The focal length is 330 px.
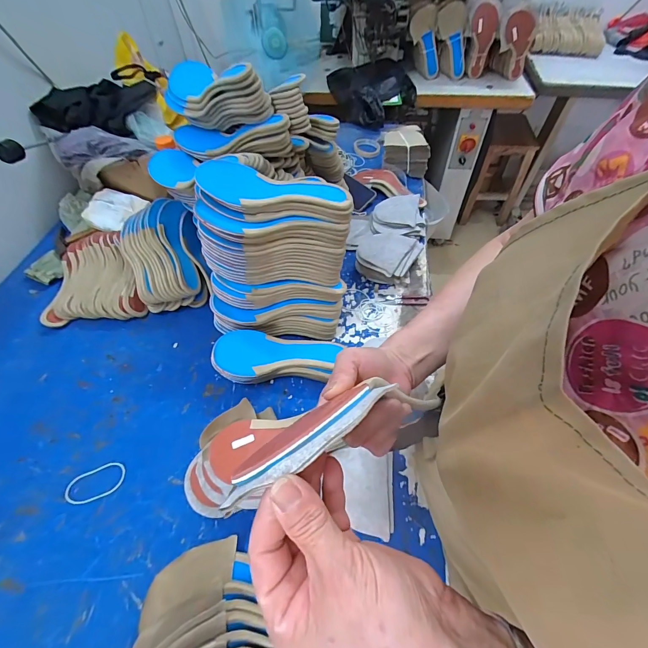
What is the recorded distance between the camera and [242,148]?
0.591 m

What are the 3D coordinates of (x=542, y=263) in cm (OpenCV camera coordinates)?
(13.8, -3.8, 20.6)

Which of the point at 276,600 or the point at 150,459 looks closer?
the point at 276,600

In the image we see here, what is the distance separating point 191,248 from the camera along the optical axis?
27.32 inches

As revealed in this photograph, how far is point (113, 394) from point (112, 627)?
0.328m

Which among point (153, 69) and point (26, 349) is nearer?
point (26, 349)

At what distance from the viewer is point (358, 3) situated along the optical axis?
104.6 centimetres

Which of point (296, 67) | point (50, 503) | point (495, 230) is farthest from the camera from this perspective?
point (495, 230)

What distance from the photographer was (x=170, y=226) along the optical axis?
68.5 centimetres

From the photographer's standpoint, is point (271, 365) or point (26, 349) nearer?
point (271, 365)

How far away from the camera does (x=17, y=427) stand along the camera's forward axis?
56.0 cm

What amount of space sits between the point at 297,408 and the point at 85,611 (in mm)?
371

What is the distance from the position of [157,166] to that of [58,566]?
640mm

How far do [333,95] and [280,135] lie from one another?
779mm

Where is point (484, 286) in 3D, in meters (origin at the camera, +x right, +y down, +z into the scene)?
(0.121, -0.028, 0.248)

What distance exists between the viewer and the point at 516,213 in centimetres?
174.8

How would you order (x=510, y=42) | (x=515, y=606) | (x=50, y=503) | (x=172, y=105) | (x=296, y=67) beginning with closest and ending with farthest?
(x=515, y=606)
(x=50, y=503)
(x=172, y=105)
(x=510, y=42)
(x=296, y=67)

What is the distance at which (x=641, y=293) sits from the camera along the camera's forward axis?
149 mm

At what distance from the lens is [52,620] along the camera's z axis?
42.2cm

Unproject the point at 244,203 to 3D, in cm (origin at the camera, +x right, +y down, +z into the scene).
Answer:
(-11.8, -17.8, 49.2)

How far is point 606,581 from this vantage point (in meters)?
0.126

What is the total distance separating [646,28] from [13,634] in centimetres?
235.4

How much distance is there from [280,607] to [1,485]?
591 millimetres
